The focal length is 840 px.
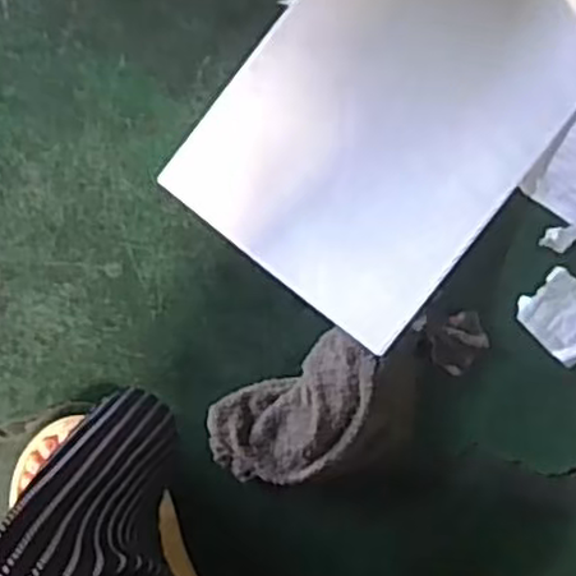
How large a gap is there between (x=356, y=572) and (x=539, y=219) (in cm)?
31.2

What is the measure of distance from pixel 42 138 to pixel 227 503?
305mm

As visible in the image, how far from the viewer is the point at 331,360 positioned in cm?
62.8

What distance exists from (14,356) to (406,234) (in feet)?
1.01

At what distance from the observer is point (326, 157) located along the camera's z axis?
0.64 metres

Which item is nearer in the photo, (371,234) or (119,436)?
(119,436)

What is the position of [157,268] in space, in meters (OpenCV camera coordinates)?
(-0.097, -0.013, 0.638)

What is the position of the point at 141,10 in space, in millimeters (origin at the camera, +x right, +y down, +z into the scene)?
(-104, -194, 635)

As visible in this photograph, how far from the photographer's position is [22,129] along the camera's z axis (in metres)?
0.63

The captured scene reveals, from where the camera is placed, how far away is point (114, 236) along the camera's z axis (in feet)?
2.09

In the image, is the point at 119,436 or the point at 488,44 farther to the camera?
the point at 488,44

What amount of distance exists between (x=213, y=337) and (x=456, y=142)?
0.758 feet

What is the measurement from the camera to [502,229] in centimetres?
64.5

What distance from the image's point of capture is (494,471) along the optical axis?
66.4 centimetres

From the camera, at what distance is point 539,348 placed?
65.4cm

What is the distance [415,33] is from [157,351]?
297 mm

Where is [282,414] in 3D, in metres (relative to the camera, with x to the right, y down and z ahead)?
(-0.004, 0.096, 0.626)

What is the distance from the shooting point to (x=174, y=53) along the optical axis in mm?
635

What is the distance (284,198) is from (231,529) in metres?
0.26

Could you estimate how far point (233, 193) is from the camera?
63.8cm
